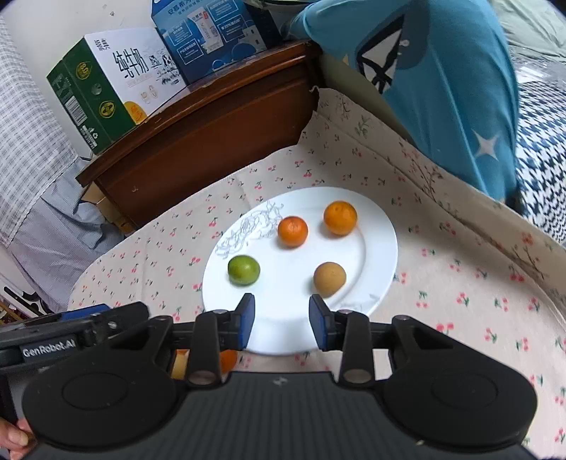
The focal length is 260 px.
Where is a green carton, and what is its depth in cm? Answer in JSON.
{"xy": [105, 95], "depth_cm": 30.6}
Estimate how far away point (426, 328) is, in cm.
7.5
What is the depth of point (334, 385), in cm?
5.3
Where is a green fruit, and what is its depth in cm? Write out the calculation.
Position in the image: (243, 270)
Edge pixels: (227, 270), (260, 270)
Size in the image = 260 − 227 = 33 px
True size ≈ 3.3 cm
Distance from the camera = focal length × true size / size in the image = 260 × 3.3 / 33 = 26.0 cm
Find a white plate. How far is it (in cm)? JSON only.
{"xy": [374, 255], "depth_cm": 22.4}
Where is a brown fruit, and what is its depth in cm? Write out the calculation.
Position in the image: (329, 279)
Edge pixels: (316, 290), (340, 266)
Size in the image = √((340 − 316)² + (290 − 266)²) = 34 px
True size ≈ 2.8 cm
Distance from the camera = focal length × true size / size in the image = 260 × 2.8 / 34 = 21.4 cm
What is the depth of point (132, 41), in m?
0.353
